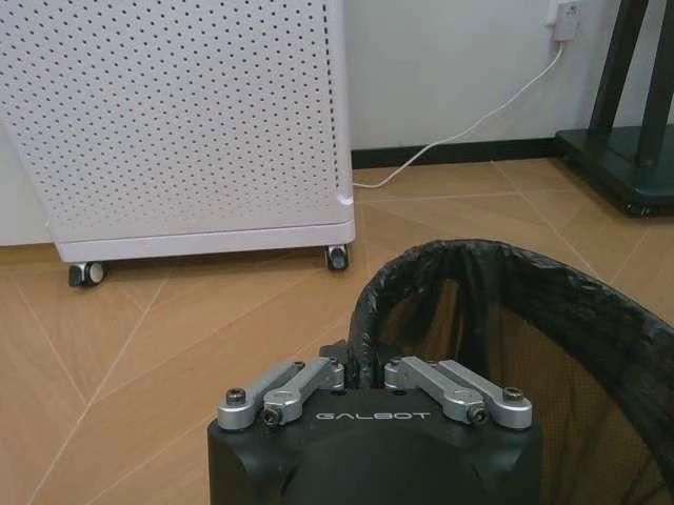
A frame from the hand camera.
Query: Which is the more faraway one, the spot at pixel column 470, row 52 or the spot at pixel column 39, row 160?
Result: the spot at pixel column 470, row 52
Query: how far away is the spot at pixel column 591, row 94 from the camera in this shot
Result: 1140 mm
Query: the depth at the spot at pixel column 74, row 81?
Result: 614 mm
Query: How far from the camera would you say the spot at pixel column 627, row 83 is?
Result: 1124 mm
Query: Depth reading at the spot at pixel column 354, row 60?
Result: 1089 mm
Query: Distance of the spot at pixel column 357, row 16 from the lens?
Result: 1041 mm
Query: Can you estimate how far the spot at pixel column 591, row 94 is from the spot at pixel column 357, row 16?
Result: 680 mm
